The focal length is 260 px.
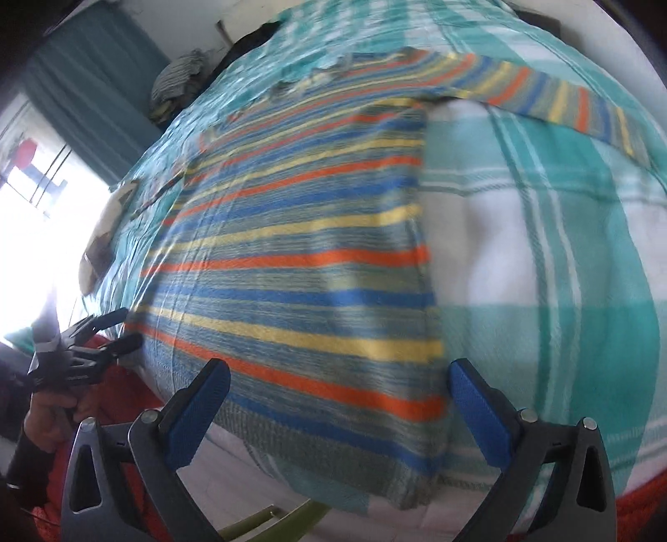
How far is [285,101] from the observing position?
0.326 metres

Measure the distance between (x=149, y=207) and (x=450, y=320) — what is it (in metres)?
0.553

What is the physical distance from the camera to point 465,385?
3.39 inches

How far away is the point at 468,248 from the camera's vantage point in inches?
5.18

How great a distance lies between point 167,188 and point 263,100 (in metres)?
0.246

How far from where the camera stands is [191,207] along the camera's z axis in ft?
0.948

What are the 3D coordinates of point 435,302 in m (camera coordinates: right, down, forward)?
(0.051, 0.008, 0.127)

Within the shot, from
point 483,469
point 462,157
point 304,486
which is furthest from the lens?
point 462,157

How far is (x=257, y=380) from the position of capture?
0.486 ft

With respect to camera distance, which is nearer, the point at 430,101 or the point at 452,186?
the point at 452,186

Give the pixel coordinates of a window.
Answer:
[28,187]

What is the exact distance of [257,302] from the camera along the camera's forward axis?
0.170 metres

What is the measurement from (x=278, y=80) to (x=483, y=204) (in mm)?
522

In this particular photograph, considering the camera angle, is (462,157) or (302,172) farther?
(302,172)

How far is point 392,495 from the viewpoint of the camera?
3.84 inches

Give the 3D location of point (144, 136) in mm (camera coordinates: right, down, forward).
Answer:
(-1490, -1160, 1302)

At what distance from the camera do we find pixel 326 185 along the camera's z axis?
0.190m

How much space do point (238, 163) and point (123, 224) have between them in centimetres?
48.8
